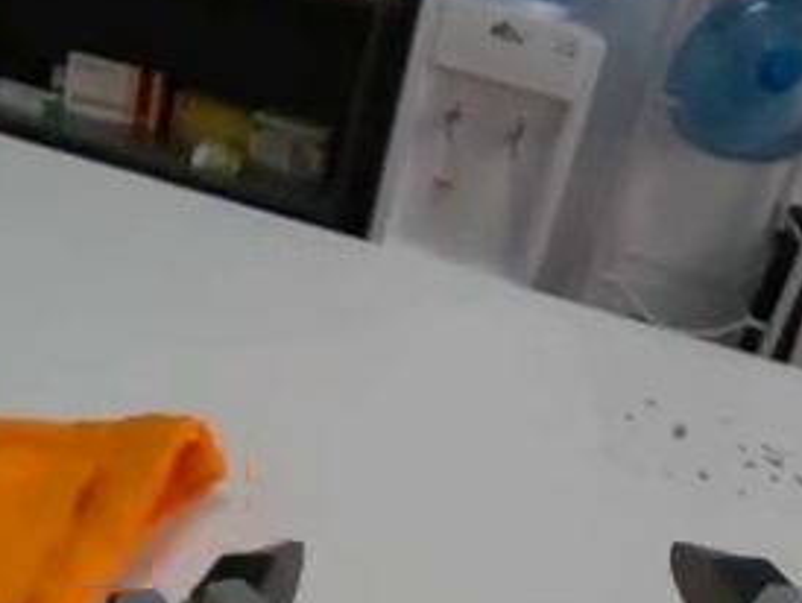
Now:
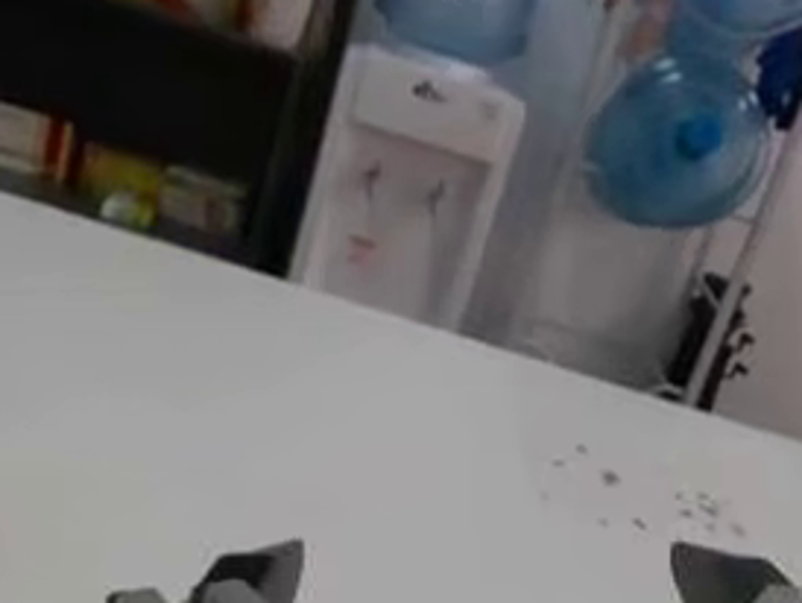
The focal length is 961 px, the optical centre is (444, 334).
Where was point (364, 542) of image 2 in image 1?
[447, 500]
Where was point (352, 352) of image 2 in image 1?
[435, 314]
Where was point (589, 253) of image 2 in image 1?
[672, 186]
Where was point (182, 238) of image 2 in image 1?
[261, 193]
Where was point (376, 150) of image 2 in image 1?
[455, 92]
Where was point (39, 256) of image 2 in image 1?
[145, 230]
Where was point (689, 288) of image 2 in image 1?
[773, 220]
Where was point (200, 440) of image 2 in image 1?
[298, 406]
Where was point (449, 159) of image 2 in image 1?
[528, 98]
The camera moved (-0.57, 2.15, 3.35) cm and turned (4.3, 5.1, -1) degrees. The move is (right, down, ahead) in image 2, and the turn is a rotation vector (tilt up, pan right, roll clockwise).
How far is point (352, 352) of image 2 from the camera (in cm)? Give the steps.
Match in image 1: (435, 314)
Lens distortion: small
With the camera's turn undone = (435, 314) rotated by (-4.3, -5.1, 1) degrees = (349, 385)
Parallax in y = 385 - 352 = 33 px
Pixels from centre = 385 - 334 = 51 px
Depth = (focal length * move down - pixels from centre * move ahead) / parallax = (961 * 2.15 - 51 * 3.35) / 33 = (2066.15 - 170.85) / 33 = 1895.3 / 33 = 57.4 cm
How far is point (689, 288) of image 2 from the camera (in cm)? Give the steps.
Match in image 1: (773, 220)
Lens distortion: small
With the camera's turn undone = (773, 220) rotated by (-4.3, -5.1, 1) degrees = (680, 299)
Parallax in y = 299 - 288 = 11 px
Pixels from centre = 299 - 334 = -35 px
Depth = (focal length * move down - pixels from centre * move ahead) / parallax = (961 * 2.15 - (-35) * 3.35) / 11 = (2066.15 - (-117.25)) / 11 = 2183.4 / 11 = 198.5 cm
